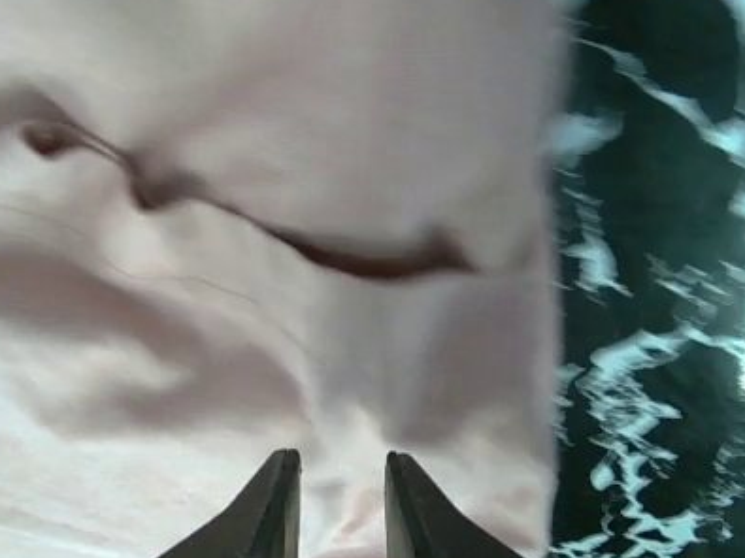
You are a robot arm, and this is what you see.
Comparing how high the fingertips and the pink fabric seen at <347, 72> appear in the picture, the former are lower.
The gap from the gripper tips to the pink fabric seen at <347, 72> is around 7 centimeters.
